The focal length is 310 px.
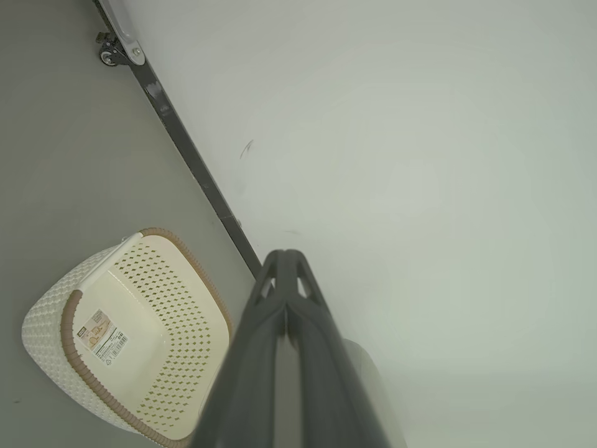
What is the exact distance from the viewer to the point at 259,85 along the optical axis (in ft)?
2.11

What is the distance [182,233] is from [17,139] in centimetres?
36.2

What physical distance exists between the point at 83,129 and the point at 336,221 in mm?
603

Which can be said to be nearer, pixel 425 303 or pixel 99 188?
pixel 99 188

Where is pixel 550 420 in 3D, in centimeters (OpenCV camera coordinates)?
(73.7, 57.9, 89.4)

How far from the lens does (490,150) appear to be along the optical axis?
64.0cm

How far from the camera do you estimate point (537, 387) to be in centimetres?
86.5

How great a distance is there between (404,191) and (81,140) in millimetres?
688

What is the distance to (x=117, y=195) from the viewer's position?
0.58m

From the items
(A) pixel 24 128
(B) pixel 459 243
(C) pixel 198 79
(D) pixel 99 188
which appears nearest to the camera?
(A) pixel 24 128

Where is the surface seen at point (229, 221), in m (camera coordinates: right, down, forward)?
(-0.207, -0.009, 0.893)

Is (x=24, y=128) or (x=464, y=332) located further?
(x=464, y=332)

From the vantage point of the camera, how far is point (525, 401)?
0.90m

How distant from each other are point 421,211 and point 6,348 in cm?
81.0

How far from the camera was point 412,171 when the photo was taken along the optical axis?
71.1cm

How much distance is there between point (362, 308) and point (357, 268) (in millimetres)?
190

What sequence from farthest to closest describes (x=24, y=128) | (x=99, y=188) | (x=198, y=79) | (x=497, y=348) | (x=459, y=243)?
(x=497, y=348) > (x=459, y=243) > (x=198, y=79) > (x=99, y=188) > (x=24, y=128)

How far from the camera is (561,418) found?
872 millimetres

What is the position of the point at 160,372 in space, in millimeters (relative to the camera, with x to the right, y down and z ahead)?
(-235, 252, 513)

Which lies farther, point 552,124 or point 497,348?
point 497,348

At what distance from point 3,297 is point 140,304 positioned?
0.713 ft

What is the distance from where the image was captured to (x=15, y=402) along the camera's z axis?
362mm

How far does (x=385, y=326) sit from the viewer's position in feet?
3.55
